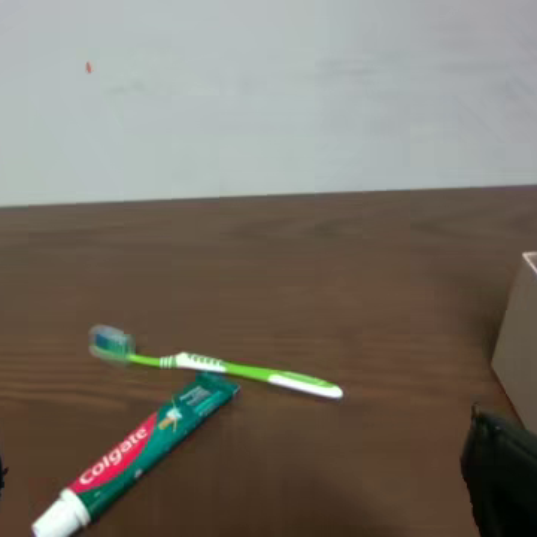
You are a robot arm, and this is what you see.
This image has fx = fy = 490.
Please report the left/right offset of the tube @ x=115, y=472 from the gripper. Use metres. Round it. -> 0.06 m to the left
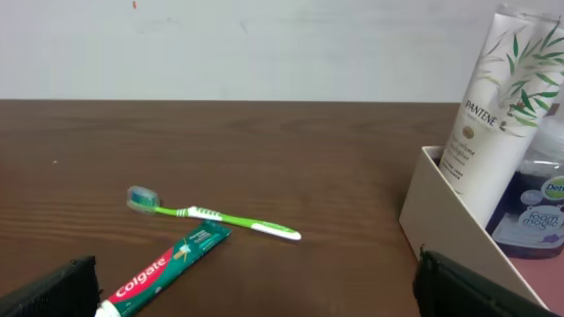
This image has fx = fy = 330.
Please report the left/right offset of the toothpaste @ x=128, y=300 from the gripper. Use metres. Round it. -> 0.09 m to the left
